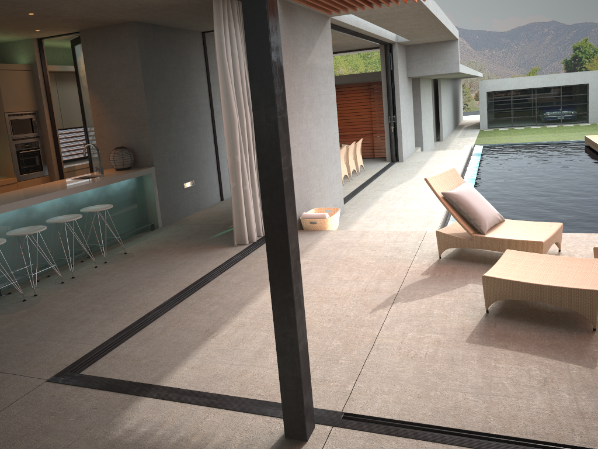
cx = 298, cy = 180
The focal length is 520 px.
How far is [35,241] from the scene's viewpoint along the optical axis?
17.6 feet

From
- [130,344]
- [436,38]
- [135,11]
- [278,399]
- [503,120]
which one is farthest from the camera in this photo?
[503,120]

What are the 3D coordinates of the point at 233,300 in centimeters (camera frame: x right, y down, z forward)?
(-59, 106, 461)

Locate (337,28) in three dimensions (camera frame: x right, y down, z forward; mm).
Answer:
(715, -2843, 9651)

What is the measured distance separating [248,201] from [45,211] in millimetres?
2318

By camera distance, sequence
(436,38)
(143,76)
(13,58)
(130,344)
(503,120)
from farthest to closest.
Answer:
1. (503,120)
2. (436,38)
3. (13,58)
4. (143,76)
5. (130,344)

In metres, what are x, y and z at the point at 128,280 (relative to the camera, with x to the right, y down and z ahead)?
(-1.76, 1.03, 5.33)

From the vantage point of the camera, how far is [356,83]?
19.1 m

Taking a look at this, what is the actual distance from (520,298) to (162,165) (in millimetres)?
5468

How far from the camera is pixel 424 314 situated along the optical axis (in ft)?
13.0

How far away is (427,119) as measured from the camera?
768 inches

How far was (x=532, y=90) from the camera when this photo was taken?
28.6m

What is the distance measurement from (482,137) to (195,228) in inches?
821

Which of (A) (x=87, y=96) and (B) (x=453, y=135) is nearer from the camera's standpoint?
(A) (x=87, y=96)

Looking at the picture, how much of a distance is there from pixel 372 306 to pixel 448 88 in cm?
2604

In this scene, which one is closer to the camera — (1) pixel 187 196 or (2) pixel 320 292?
(2) pixel 320 292

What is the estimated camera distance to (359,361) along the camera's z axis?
338 cm

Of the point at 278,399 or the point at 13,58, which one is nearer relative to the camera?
the point at 278,399

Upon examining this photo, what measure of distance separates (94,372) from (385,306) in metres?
2.22

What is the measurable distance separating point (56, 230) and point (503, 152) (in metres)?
12.4

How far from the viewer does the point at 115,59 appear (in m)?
7.41

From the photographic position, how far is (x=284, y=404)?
103 inches

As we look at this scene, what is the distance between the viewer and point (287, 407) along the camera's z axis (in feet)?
8.55
